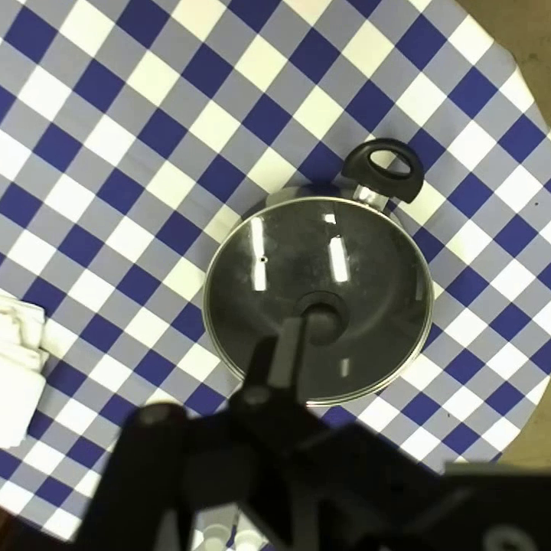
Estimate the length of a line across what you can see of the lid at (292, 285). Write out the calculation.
Real size ≈ 24.5 cm
Edges: (216, 253), (424, 340)
Size in the image = sqrt((424 - 216)^2 + (340 - 253)^2) = 225 px
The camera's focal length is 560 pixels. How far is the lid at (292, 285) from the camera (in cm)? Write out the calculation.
Distance = focal length * real size / size in the image = 560 * 24.5 / 225 = 61.0 cm
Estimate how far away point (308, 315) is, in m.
0.555
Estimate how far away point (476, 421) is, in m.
0.800
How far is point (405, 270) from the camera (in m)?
0.631
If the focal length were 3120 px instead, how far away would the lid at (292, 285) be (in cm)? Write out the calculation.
Distance = focal length * real size / size in the image = 3120 * 24.5 / 225 = 339.7 cm
